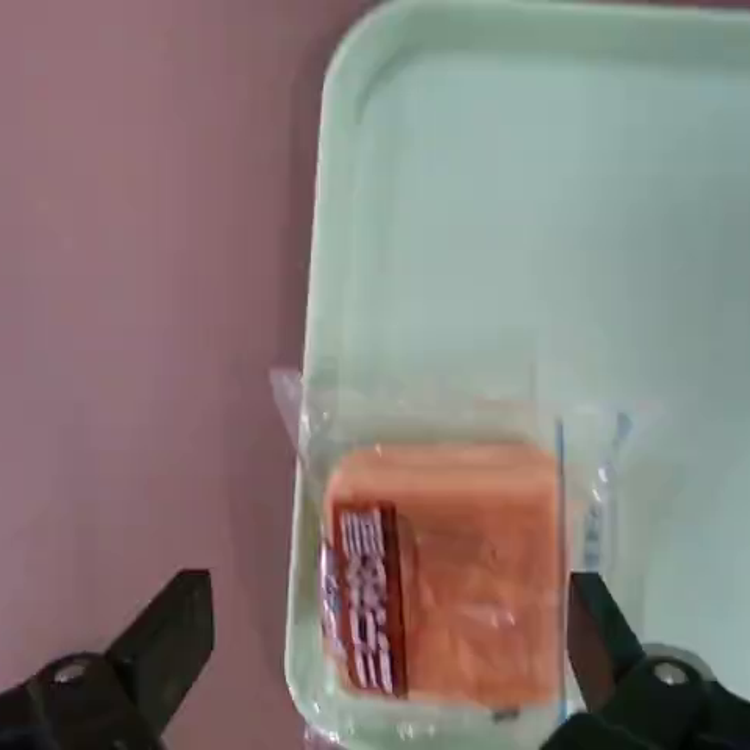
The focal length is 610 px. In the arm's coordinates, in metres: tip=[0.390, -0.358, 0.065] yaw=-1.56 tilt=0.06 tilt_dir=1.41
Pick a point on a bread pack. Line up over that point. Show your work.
Bread pack: at (447, 571)
Going straight down, the gripper lands at: (400, 558)
Error right in the picture ≈ 0.013 m
Error up in the picture ≈ -0.004 m
Picture right, in the arm's axes = (cos(yaw), sin(yaw)) = (cos(-1.56), sin(-1.56)) = (0.011, -1.000)
Picture up, in the arm's axes = (-sin(yaw), cos(yaw)) = (1.000, 0.011)
Move = error right × picture right + error up × picture up = 0.013 × (0.011, -1.000) + (-0.004) × (1.000, 0.011) = (-0.004, -0.013) m
Target = tip + move = (0.390, -0.358) + (-0.004, -0.013) = (0.386, -0.371) m
Length of the move = √((-0.004)² + (-0.013)²) = 0.014 m
Lined up before the move (within 0.02 m)? 0.014 < 0.02, so yes
